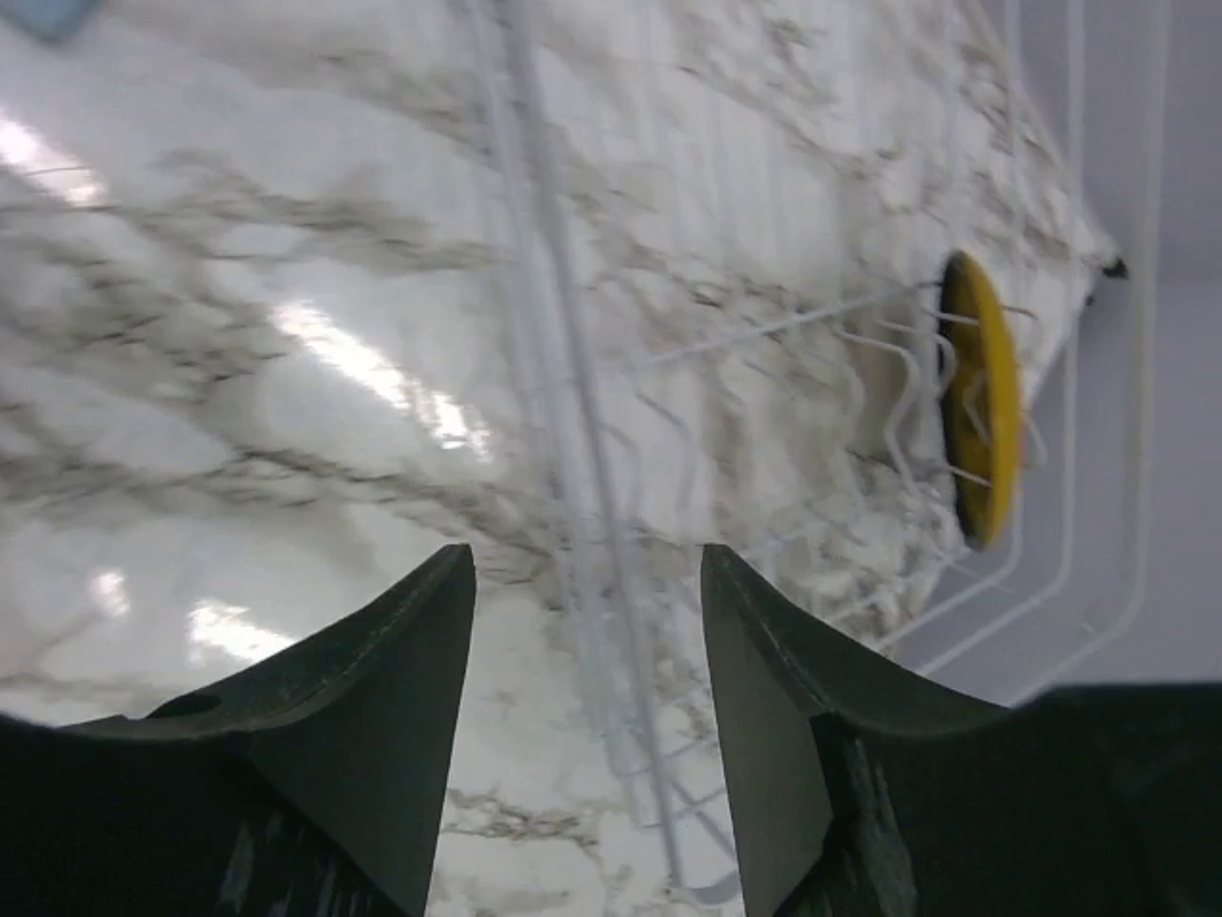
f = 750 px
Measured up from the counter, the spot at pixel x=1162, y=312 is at 0.026 meters.
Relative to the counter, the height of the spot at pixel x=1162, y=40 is 0.069 meters.
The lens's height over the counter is 0.306 meters.
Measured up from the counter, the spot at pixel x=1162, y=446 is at 0.067 meters.
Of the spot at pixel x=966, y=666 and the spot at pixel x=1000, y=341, the spot at pixel x=966, y=666 is lower.
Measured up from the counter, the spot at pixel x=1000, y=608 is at 0.022 meters.
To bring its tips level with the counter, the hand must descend 0.180 meters.
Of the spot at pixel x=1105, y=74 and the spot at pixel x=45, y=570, the spot at pixel x=1105, y=74 is higher.
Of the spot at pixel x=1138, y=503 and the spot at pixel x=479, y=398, the spot at pixel x=479, y=398 is lower.
